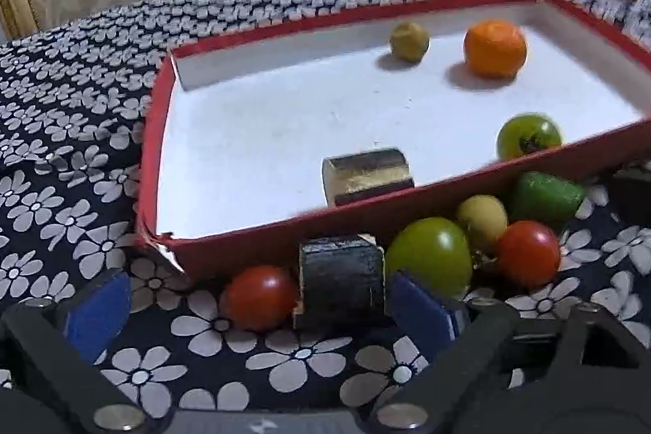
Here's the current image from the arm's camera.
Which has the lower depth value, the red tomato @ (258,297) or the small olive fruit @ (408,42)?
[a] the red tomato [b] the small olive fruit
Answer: a
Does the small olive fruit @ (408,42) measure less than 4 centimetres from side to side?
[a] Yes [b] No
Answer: a
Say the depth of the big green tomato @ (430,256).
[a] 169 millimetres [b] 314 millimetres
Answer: a
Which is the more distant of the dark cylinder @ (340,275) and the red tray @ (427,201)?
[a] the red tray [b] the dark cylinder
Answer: a
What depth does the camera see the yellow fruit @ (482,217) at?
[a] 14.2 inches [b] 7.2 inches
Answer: b
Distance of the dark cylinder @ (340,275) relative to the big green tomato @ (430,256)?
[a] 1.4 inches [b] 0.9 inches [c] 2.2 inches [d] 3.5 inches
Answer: a
